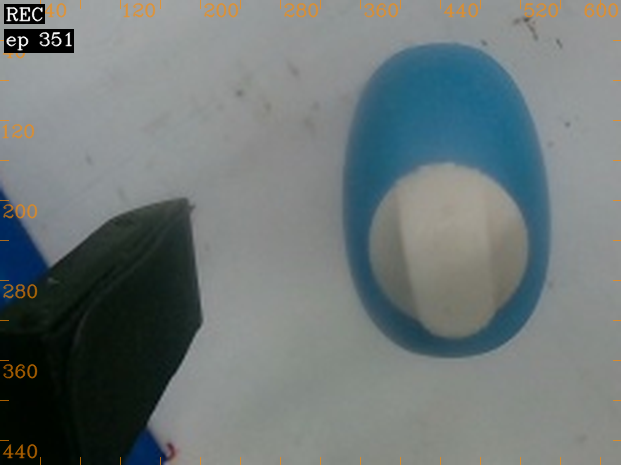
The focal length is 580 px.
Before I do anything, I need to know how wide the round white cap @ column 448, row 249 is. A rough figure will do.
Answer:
0.03 meters
